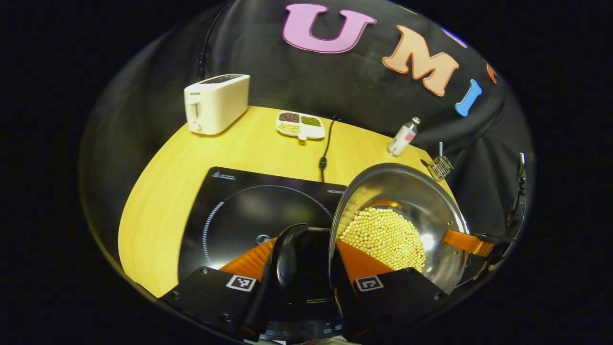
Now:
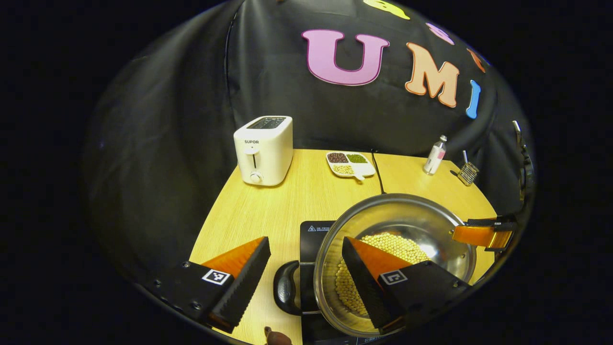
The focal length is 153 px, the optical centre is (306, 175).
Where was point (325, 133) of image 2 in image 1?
[288, 95]
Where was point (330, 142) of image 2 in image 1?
[294, 105]
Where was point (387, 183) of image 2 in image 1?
[334, 151]
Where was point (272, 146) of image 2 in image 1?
[212, 98]
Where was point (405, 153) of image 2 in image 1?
[372, 129]
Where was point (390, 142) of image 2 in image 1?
[356, 113]
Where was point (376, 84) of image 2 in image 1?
[350, 54]
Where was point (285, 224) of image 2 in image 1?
[205, 170]
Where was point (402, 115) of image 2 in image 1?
[375, 88]
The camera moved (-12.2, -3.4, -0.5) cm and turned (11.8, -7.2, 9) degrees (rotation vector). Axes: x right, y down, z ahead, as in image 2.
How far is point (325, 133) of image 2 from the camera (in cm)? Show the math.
In image 1: (288, 95)
Lens distortion: too large to triangulate
Estimated depth ≈ 57.6 cm
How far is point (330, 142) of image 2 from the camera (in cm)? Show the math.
In image 1: (294, 105)
Lens distortion: too large to triangulate
Estimated depth ≈ 60.0 cm
